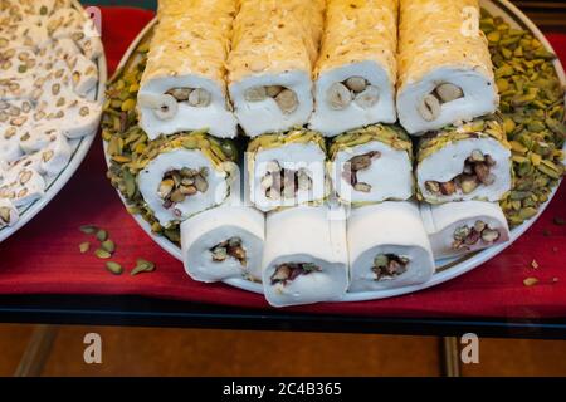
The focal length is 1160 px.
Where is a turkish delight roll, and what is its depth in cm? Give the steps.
Pixel: (305, 256)
Endpoints: (296, 304), (313, 207)
Span in the image = sqrt((313 - 296)^2 + (304 - 207)^2) = 98 px
Actual span: about 5.1 cm
Distance = focal length * actual span / span in the image = 1160 * 5.1 / 98 = 60.4 cm
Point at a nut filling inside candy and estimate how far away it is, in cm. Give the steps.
Pixel: (467, 176)
Endpoints: (432, 192), (494, 162)
Span in the image = sqrt((494 - 432)^2 + (192 - 162)^2) = 69 px
Actual span: about 3.7 cm
Distance = focal length * actual span / span in the image = 1160 * 3.7 / 69 = 62.2 cm
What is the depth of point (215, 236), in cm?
61.0
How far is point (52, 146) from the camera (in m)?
0.678
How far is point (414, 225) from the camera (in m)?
0.603
